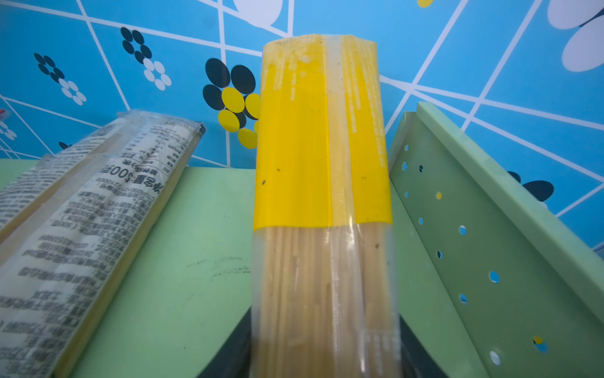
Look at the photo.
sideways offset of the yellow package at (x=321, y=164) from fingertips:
Right 0.1 in.
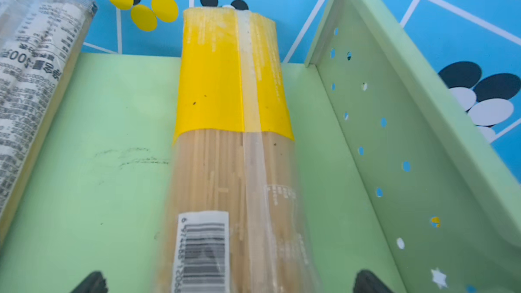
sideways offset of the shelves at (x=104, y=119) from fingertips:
Left 3.2 in.
